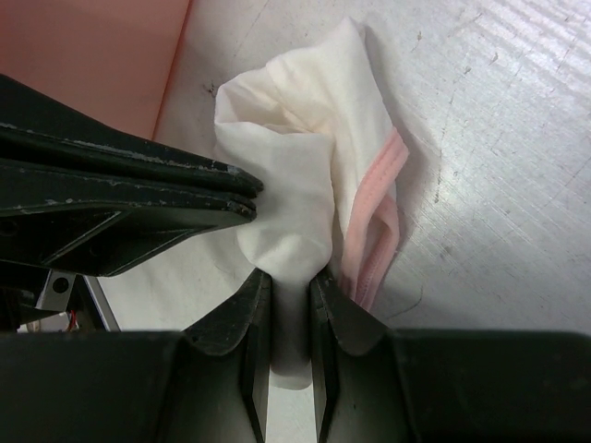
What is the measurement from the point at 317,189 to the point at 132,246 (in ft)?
0.225

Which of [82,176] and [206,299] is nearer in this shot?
[82,176]

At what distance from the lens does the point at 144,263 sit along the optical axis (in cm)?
28.7

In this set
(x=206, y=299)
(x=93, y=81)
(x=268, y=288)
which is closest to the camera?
(x=268, y=288)

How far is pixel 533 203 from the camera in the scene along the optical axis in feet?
0.298

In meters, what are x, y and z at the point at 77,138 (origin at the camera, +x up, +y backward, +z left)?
(0.021, -0.095, 0.057)

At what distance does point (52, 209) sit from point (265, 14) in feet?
0.353

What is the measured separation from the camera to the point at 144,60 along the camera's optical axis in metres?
0.185

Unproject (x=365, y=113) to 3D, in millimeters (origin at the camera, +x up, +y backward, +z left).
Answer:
(32, -110, -22)

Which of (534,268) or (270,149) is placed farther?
(270,149)

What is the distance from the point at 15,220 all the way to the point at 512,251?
0.151 m

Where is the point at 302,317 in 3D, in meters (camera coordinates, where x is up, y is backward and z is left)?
(-0.034, -0.125, -0.003)

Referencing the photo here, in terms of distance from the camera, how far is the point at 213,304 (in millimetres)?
218

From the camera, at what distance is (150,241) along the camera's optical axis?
12.5 centimetres

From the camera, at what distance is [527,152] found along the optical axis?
3.53 inches

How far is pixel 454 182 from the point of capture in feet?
0.341

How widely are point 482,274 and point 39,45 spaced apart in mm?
187

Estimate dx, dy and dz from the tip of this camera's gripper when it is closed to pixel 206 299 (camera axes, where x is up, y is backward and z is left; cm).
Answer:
(-3.0, -7.5, 5.1)

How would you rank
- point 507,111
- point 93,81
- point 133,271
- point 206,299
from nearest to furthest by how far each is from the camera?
point 507,111 < point 93,81 < point 206,299 < point 133,271

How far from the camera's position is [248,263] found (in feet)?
0.605

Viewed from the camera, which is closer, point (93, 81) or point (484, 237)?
point (484, 237)

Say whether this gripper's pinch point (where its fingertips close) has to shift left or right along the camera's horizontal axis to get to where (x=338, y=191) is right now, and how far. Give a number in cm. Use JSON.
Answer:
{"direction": "right", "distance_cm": 1.8}

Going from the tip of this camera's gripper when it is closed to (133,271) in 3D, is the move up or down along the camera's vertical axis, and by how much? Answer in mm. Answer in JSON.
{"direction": "down", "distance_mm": 25}

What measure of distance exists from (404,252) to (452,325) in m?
0.027

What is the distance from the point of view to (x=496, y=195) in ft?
0.317

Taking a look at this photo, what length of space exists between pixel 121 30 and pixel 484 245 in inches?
6.91

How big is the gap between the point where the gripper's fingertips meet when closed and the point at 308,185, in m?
0.045
